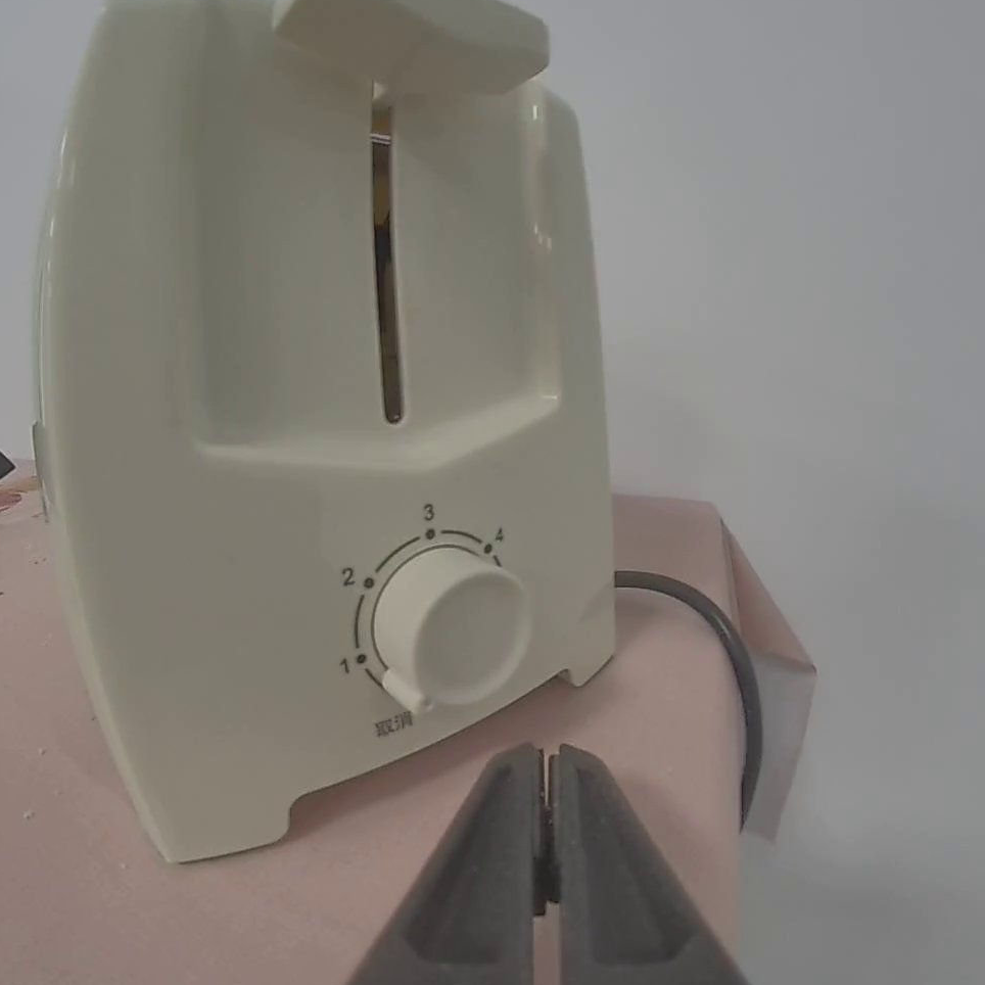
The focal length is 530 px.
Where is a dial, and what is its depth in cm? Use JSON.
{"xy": [444, 628], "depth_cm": 9.2}
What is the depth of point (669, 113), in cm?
28.3
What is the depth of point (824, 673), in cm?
33.7
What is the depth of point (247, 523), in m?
0.08
